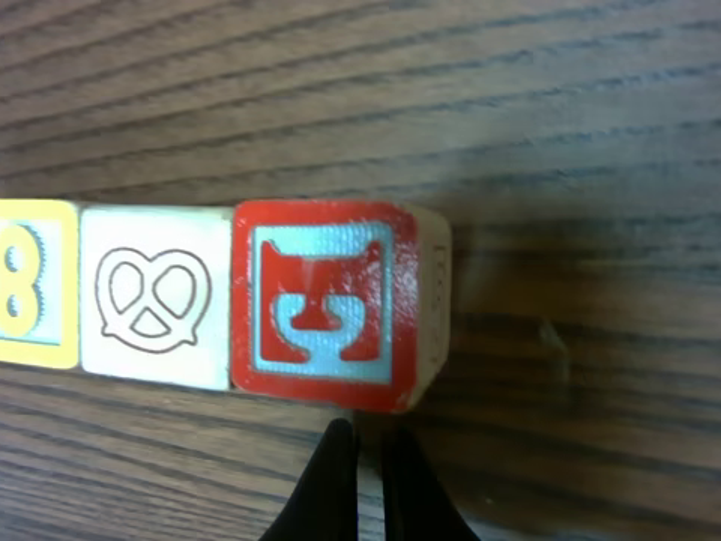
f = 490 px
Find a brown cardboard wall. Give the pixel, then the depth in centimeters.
Not in view

Next, the distance between the yellow cube at (x=18, y=283) and point (x=74, y=313). Give it in centimeters.
1.3 centimeters

What is the depth value of the red-faced cube? Give it in centimeters.
7.2 centimeters

How long would a straight line from point (x=230, y=170) to the white pretzel cube at (x=153, y=298) be? Give it in centimeters.
4.0 centimeters

